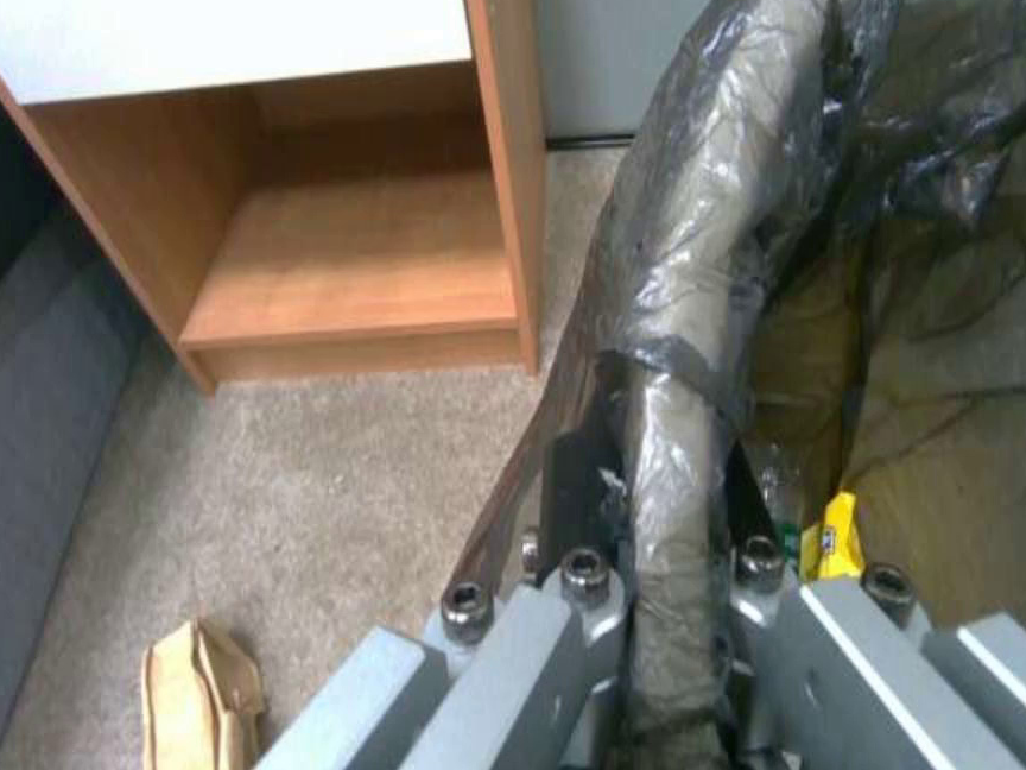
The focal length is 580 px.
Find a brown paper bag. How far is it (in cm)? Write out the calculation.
Pixel: (200, 718)
Endpoints: (144, 733), (259, 733)
Span in pixels = 259 - 144 = 115 px
Real span ≈ 8.9 cm
Distance = focal length × real span / span in pixels = 580 × 8.9 / 115 = 44.9 cm
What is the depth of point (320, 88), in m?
0.763
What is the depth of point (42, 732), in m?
0.506
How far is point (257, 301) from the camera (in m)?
0.638
